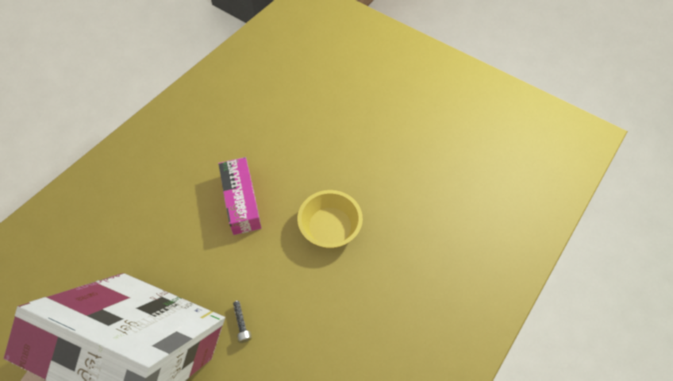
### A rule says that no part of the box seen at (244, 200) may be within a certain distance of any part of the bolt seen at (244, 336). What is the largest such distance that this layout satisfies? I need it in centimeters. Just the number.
8.7

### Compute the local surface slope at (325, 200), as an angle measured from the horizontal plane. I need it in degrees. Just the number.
67

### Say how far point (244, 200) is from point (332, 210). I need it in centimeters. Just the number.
10.9

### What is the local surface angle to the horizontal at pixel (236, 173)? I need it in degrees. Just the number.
0

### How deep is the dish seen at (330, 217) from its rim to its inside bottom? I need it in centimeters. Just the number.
2.1

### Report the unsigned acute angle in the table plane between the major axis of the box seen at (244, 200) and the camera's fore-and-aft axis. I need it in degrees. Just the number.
16

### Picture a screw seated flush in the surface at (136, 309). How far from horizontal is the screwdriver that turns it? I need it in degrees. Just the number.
36

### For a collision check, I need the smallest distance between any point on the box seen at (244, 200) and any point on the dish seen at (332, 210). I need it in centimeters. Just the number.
4.5

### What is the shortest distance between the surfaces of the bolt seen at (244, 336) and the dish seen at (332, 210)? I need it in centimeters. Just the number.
10.3

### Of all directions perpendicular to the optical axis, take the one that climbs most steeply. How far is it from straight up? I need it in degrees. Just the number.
58

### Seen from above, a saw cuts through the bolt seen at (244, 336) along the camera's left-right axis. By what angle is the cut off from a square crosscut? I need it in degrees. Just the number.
19

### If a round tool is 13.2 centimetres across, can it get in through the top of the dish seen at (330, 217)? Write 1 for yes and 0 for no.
0

